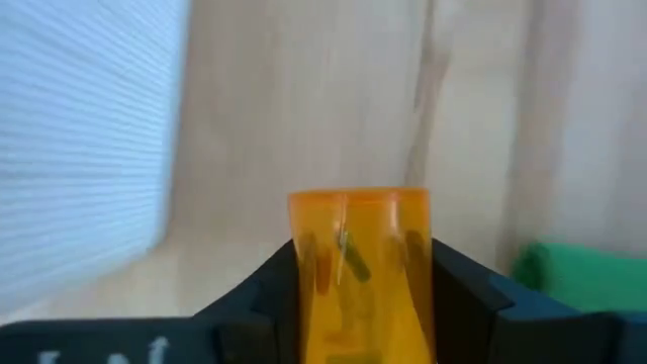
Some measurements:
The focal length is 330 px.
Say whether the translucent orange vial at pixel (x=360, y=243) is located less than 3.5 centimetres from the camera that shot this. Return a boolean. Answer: false
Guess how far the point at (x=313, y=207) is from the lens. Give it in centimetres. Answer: 7.7 centimetres
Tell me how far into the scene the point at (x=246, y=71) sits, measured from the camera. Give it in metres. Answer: 0.161 metres
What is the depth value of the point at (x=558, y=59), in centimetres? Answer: 14.1 centimetres
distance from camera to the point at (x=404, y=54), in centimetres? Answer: 15.0 centimetres
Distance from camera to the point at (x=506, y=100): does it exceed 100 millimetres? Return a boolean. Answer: true
